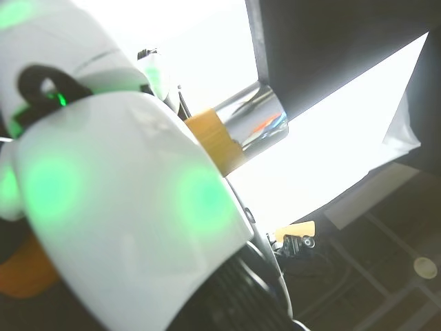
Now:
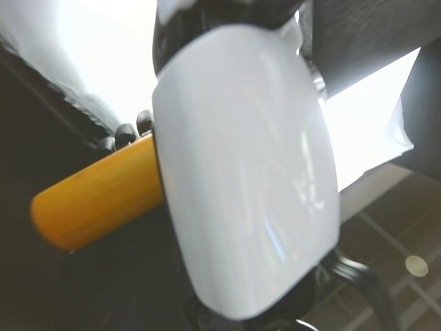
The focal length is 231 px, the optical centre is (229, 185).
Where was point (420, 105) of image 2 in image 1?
[427, 101]
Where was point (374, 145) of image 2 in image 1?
[378, 144]
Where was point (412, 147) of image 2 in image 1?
[419, 144]
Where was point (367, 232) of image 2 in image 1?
[373, 233]
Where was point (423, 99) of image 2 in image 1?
[430, 94]
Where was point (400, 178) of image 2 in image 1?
[407, 177]
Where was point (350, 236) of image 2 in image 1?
[356, 237]
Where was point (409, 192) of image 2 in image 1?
[417, 192]
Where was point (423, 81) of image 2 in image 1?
[430, 74]
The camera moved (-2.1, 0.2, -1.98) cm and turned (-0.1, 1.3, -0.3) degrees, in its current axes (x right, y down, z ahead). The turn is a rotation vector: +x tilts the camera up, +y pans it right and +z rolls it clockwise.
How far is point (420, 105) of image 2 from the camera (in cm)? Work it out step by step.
Same point in image 1: (427, 101)
Lens distortion: too large to triangulate
Depth ≈ 55.6 cm
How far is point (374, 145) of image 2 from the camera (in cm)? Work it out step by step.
Same point in image 1: (378, 144)
Lens distortion: too large to triangulate
Depth ≈ 62.8 cm
